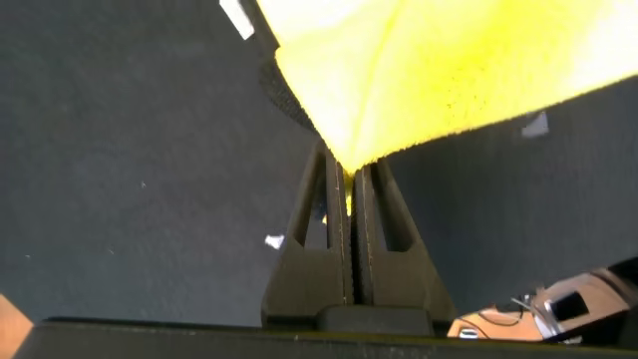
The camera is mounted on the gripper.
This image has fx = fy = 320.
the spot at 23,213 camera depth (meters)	0.247
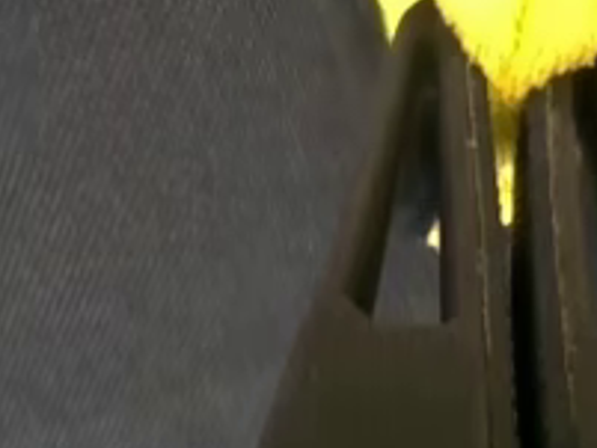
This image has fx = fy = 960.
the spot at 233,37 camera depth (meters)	0.175
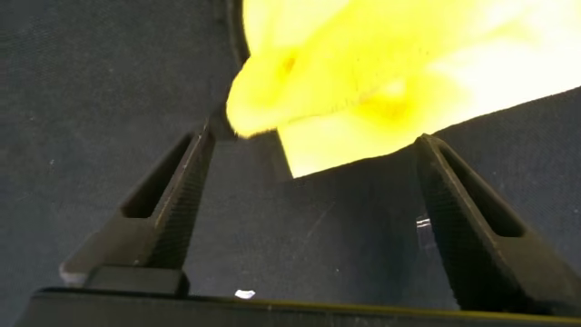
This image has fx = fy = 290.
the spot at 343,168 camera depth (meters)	0.201
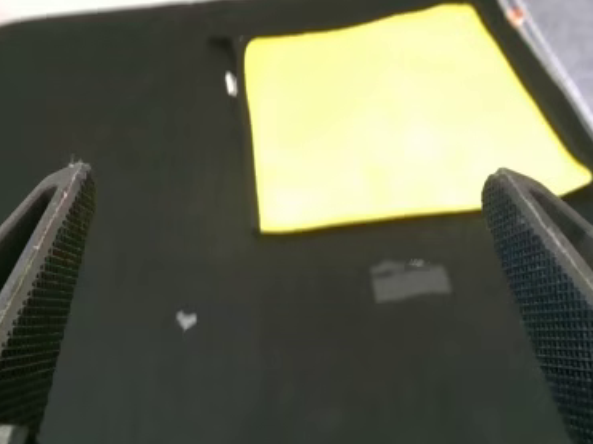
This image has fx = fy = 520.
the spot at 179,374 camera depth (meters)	0.363
